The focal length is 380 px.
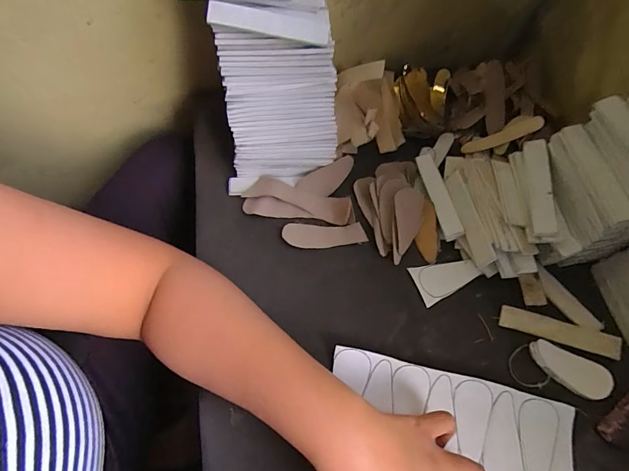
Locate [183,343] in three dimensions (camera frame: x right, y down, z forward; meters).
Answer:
(-0.101, 0.083, 0.293)

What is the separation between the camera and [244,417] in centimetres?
32.6

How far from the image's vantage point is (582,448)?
0.311 m

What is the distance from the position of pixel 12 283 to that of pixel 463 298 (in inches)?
14.24

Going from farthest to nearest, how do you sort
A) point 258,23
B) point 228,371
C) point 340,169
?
1. point 340,169
2. point 258,23
3. point 228,371

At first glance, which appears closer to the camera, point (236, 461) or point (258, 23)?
point (236, 461)

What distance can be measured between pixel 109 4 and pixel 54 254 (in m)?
0.295

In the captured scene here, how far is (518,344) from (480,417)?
7.9cm

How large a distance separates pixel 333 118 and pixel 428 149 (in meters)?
0.127

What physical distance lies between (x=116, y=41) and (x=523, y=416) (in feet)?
1.839

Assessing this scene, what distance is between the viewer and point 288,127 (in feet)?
1.294

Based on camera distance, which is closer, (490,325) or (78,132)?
(490,325)

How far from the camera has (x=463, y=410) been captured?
0.323 metres

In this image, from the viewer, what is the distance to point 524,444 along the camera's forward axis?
31.3 centimetres

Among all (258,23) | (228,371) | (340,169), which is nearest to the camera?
(228,371)

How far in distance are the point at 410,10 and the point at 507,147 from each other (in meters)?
0.210

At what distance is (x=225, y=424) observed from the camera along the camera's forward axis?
0.310 meters

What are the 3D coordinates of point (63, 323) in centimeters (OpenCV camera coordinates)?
(-18.2, 6.4, 27.8)

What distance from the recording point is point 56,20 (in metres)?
0.405

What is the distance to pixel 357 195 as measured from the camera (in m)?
0.421

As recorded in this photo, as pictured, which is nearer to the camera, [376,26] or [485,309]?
[485,309]

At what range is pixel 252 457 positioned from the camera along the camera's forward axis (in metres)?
0.303

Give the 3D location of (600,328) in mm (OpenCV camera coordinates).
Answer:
(273, 89, 355)
